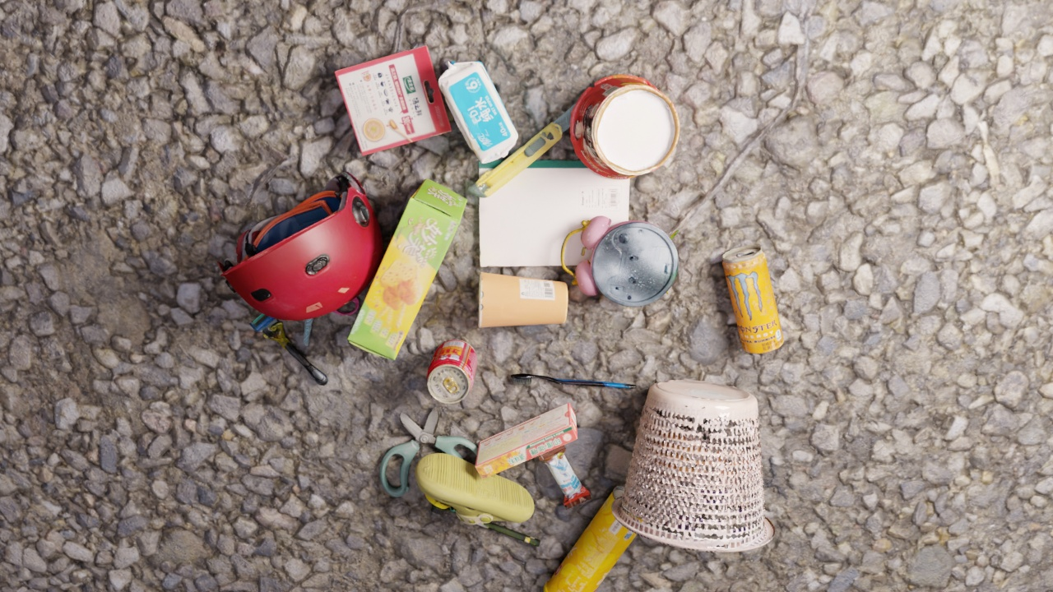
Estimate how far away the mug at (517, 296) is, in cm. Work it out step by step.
Edge pixels: (478, 300), (568, 300)
True size parallel to the image plane ≈ 12.6 cm
Size in the image = 568 - 478 = 90 px
Focal length ≈ 750 px
Depth = focal length · true size / size in the image = 750 · 12.6 / 90 = 105.0 cm
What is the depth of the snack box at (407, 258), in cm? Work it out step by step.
Edge pixels: (447, 187), (371, 353)
True size parallel to the image plane ≈ 24.4 cm
Size in the image = √((447 - 371)² + (353 - 187)²) = 183 px
Depth = focal length · true size / size in the image = 750 · 24.4 / 183 = 100.0 cm
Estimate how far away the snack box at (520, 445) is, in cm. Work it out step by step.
Edge pixels: (475, 463), (576, 420)
True size parallel to the image plane ≈ 16.4 cm
Size in the image = √((576 - 475)² + (463 - 420)²) = 110 px
Depth = focal length · true size / size in the image = 750 · 16.4 / 110 = 111.8 cm
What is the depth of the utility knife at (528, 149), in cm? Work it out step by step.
Edge pixels: (471, 194), (570, 118)
True size parallel to the image plane ≈ 16.9 cm
Size in the image = √((570 - 471)² + (194 - 118)²) = 125 px
Depth = focal length · true size / size in the image = 750 · 16.9 / 125 = 101.4 cm
